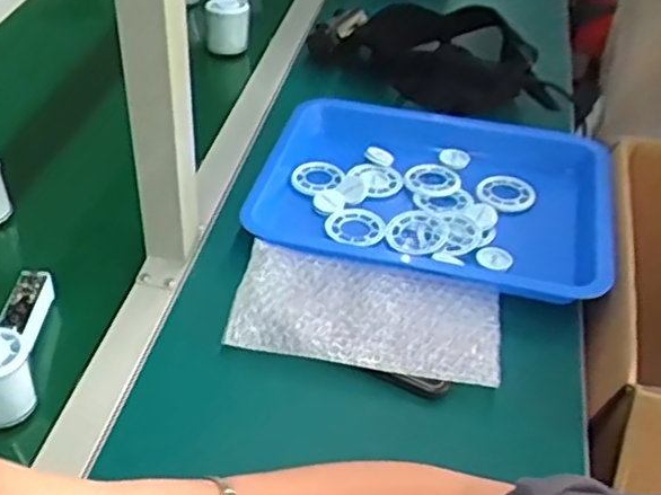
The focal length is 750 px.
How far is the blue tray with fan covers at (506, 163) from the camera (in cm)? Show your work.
Opposite edges: (257, 177), (614, 248)
Physical span ≈ 37.7 cm
Apparent span = √((614 − 257)² + (248 − 177)²) = 364 px
Distance from the camera = focal length × physical span ÷ apparent span = 750 × 37.7 ÷ 364 = 77.7 cm
